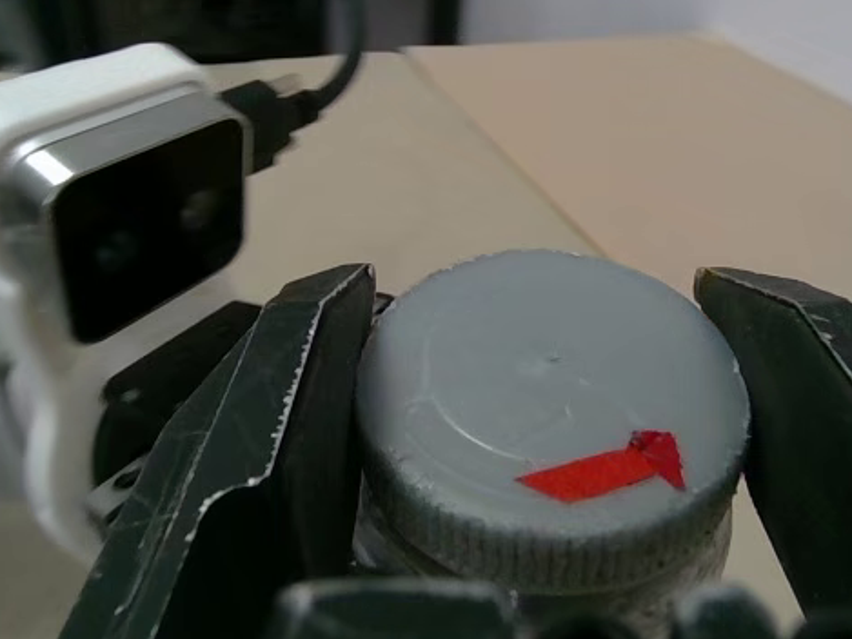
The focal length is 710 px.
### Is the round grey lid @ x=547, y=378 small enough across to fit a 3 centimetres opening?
No.

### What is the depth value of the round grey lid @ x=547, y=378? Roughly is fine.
Close to 0.08 metres.

